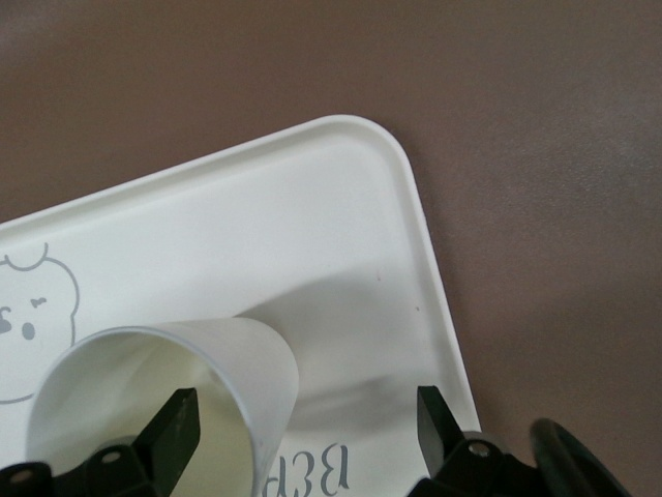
**Question:** Where in the image do you see the tray, and how far from the camera (in cm)?
**Answer:** (311, 207), 19 cm

